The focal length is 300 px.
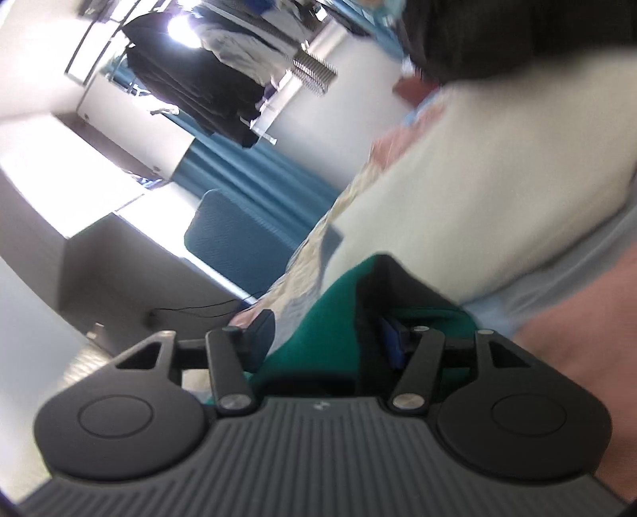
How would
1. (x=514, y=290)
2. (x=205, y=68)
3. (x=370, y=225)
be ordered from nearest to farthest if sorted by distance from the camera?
1. (x=514, y=290)
2. (x=370, y=225)
3. (x=205, y=68)

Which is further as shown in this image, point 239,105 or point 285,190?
point 285,190

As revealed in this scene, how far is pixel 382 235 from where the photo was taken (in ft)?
1.06

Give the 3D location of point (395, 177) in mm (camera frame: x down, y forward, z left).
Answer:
(-90, 351, -89)

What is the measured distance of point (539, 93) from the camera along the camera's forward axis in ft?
0.55

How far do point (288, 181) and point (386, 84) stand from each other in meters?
1.13

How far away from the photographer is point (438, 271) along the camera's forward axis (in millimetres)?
232

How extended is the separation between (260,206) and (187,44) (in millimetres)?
1338

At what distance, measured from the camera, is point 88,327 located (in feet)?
3.59

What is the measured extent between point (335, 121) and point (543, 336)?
229.4cm

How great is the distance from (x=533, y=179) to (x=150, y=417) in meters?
0.24

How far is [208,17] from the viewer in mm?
1105

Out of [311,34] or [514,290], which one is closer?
[514,290]

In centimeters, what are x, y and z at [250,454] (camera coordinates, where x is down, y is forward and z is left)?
(3.6, 4.2, 1.3)

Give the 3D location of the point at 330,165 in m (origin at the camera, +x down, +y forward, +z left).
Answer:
(-0.681, 2.294, -0.052)

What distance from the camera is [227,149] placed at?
6.693 ft

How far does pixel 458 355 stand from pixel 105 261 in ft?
5.75

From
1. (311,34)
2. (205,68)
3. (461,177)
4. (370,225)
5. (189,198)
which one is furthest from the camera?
(189,198)

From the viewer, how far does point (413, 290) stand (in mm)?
131

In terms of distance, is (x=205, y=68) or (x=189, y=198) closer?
(x=205, y=68)

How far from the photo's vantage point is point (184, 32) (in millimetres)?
1068

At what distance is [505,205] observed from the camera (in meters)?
0.19

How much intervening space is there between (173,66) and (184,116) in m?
1.11
